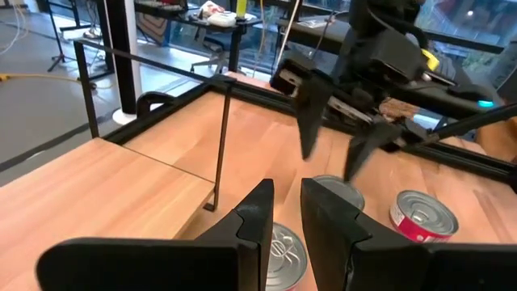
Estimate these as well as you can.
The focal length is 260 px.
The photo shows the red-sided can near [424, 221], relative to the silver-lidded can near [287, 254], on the right.
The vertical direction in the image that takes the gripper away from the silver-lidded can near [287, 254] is up.
